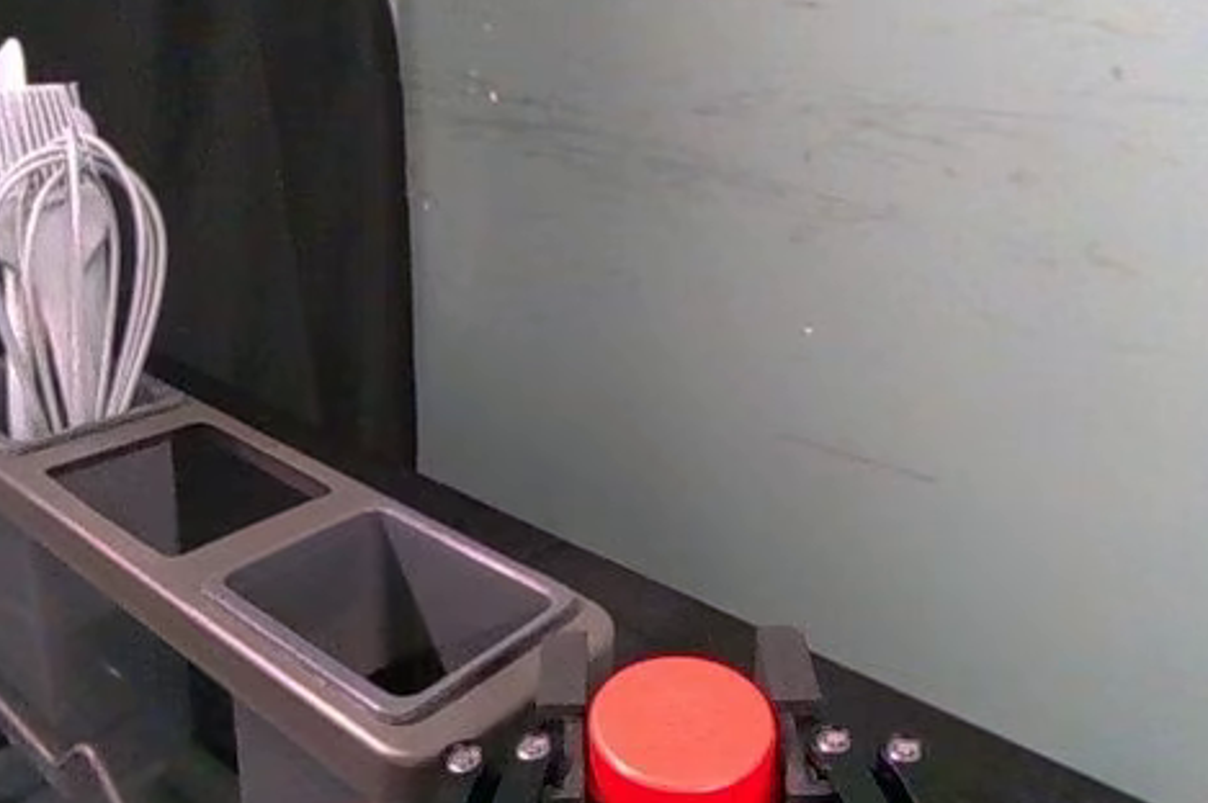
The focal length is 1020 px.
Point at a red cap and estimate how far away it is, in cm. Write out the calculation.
Pixel: (683, 729)
Edge pixels: (591, 764), (773, 764)
Apparent span = 773 - 591 = 182 px
Physical span ≈ 2.4 cm
Depth = focal length × physical span / apparent span = 1020 × 2.4 / 182 = 13.5 cm
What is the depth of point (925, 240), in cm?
67.8
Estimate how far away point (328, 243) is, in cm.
94.4
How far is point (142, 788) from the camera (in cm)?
34.7
